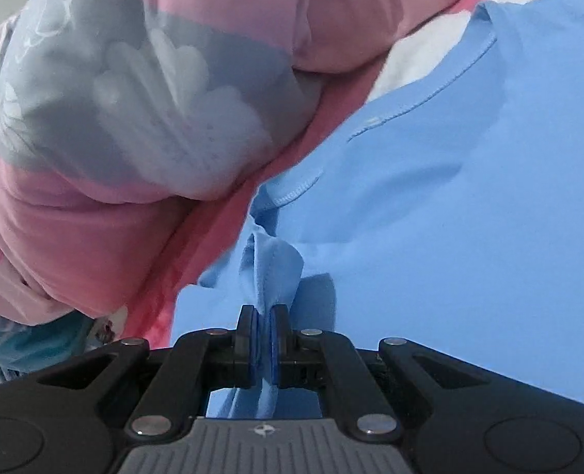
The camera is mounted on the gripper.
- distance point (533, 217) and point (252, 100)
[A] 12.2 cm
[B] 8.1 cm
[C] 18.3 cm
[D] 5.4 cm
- C
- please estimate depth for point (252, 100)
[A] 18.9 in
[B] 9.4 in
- B
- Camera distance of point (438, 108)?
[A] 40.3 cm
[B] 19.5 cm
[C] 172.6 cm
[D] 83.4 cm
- B
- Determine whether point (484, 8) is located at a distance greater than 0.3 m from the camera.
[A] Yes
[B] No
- B
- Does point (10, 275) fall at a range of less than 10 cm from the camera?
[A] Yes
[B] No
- B
